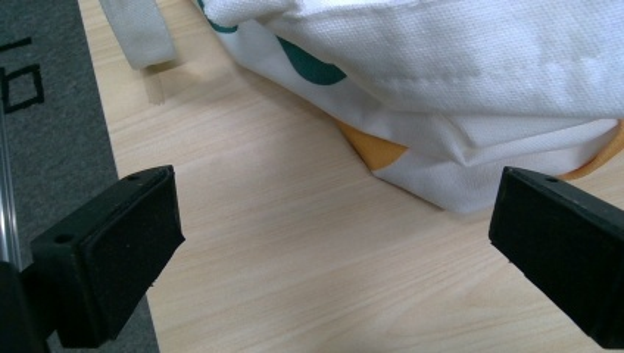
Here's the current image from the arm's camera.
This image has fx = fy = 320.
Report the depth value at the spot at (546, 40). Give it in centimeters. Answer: Looks like 8.8 centimeters.
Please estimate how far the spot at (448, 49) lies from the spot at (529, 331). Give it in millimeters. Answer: I get 151 millimeters.
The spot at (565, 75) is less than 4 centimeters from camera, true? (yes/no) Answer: No
